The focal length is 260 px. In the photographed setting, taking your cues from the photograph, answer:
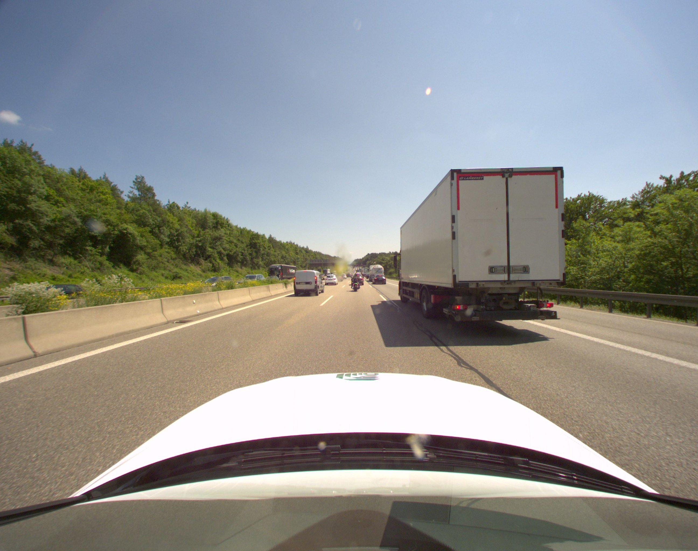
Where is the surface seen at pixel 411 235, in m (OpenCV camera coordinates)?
(2.37, -1.56, 10.73)

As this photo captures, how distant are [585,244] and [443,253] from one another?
23.2 metres

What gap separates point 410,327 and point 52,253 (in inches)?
1648

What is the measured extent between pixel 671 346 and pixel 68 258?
49.6m

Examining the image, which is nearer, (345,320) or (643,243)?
(345,320)

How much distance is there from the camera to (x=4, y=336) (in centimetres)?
478

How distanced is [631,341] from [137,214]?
197ft

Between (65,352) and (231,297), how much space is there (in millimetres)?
7895

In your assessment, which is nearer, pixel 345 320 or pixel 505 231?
pixel 505 231

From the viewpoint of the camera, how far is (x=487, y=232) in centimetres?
578

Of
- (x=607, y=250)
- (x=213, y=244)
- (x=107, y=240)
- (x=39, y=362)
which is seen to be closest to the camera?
(x=39, y=362)

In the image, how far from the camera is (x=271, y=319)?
9206mm

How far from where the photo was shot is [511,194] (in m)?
5.78

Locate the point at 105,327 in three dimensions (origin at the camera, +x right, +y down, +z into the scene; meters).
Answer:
(-6.31, 1.34, 6.63)

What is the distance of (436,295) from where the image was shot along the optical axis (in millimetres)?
8149

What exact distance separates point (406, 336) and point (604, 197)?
56709 mm

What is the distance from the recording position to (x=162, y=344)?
5863 millimetres

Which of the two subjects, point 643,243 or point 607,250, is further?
point 607,250

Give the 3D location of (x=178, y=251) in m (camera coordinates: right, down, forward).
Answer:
(-34.84, -4.43, 51.99)

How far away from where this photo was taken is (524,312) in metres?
5.99

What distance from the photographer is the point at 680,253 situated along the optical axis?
15.8 metres

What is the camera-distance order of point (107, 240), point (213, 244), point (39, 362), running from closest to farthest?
point (39, 362) → point (107, 240) → point (213, 244)

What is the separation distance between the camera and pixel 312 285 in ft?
60.1
